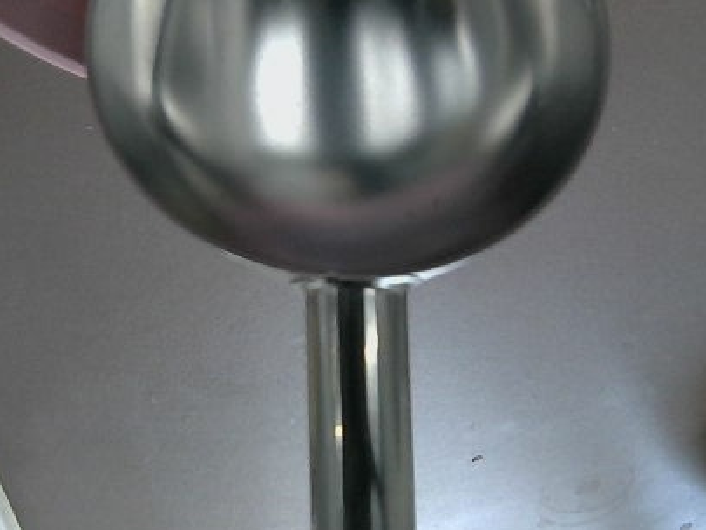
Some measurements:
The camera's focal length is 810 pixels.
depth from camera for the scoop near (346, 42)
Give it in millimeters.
104 mm

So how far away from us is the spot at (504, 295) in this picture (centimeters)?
39 cm

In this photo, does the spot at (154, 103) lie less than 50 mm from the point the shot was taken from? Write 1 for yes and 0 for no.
0

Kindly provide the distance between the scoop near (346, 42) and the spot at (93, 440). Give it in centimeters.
37 cm

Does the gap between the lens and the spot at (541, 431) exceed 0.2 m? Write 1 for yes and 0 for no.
1

